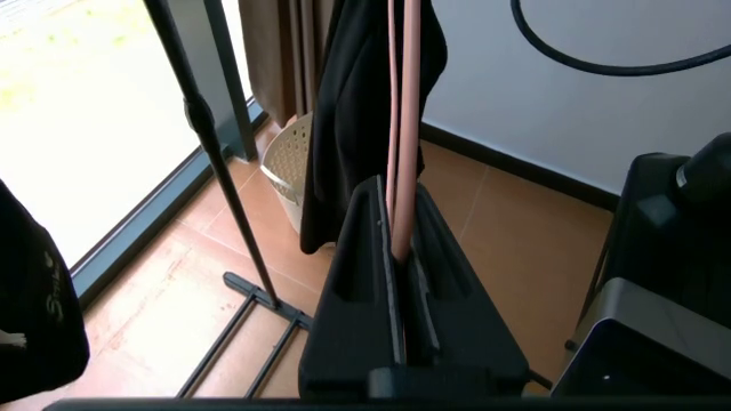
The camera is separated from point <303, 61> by 1.288 m.
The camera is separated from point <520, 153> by 1.471 m.
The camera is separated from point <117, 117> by 1.105 m.
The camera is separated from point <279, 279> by 1.231 m.
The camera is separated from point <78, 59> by 0.923 m.
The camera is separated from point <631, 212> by 0.413 m.
